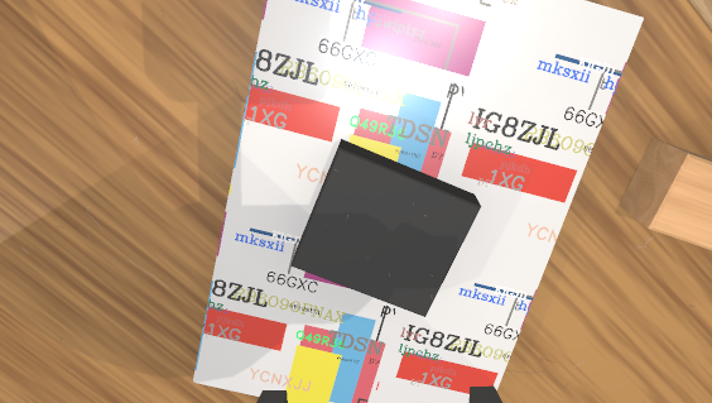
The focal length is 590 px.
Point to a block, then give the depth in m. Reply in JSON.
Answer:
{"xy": [688, 195], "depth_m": 0.261}

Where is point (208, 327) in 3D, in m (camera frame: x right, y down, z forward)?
(-0.079, 0.068, 0.317)

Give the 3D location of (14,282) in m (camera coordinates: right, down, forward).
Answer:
(-0.186, 0.044, 0.326)

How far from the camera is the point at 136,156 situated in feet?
0.992

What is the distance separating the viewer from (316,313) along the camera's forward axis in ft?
1.027

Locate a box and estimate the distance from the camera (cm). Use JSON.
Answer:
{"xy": [385, 229], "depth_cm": 27.5}

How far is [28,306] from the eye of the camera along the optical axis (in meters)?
0.330

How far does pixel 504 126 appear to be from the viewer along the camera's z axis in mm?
280

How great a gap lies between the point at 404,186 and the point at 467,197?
0.032m

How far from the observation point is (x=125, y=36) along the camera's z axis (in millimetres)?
285

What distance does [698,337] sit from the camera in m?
0.324

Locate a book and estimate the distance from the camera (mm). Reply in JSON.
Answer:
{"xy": [429, 106], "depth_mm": 278}

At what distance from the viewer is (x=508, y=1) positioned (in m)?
0.264

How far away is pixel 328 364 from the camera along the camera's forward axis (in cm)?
32.2
